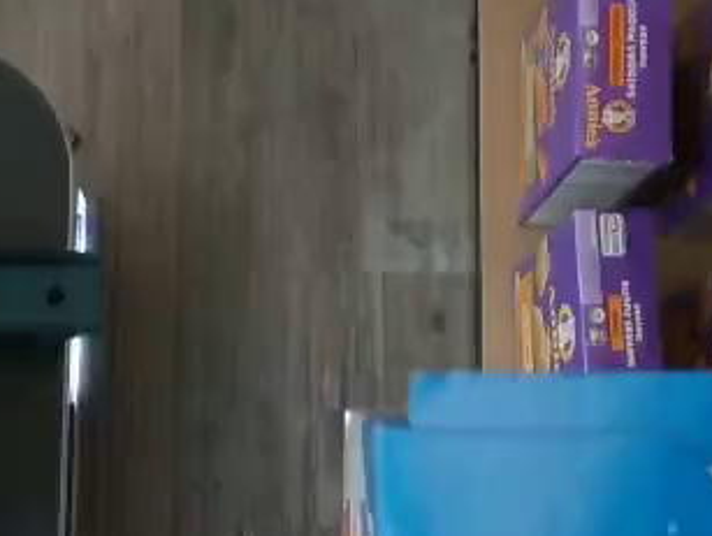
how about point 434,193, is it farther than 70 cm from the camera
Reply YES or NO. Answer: YES
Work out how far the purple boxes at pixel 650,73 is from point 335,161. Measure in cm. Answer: I get 32.1 cm.
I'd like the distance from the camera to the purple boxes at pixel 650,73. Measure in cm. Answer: About 83.1 cm from the camera.
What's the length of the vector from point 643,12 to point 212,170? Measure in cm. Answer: roughly 37.9 cm
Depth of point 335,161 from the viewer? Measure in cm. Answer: Close to 108.5 cm.
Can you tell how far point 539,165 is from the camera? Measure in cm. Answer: That's 93.9 cm.
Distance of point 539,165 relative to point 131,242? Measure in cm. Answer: That's roughly 32.2 cm.
